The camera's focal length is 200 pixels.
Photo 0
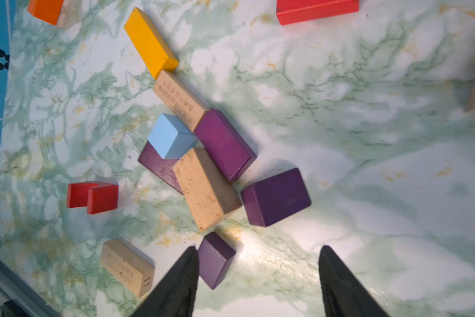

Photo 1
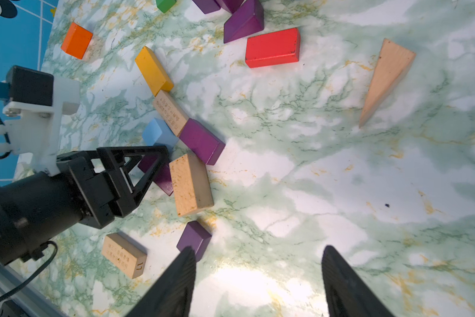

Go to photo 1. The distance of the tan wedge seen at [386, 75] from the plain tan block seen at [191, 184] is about 20 cm.
